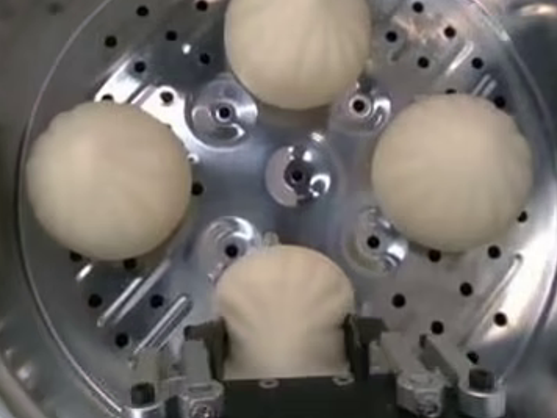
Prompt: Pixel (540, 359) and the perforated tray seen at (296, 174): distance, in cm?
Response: 14.2 cm.

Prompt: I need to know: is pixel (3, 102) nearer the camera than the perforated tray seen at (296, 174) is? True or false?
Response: True.

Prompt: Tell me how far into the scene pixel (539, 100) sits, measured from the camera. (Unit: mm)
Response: 256 mm.

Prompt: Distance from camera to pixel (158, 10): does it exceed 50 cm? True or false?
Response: False.

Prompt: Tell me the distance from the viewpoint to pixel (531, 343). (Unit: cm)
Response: 24.6 cm.

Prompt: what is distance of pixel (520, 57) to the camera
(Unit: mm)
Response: 264 mm.

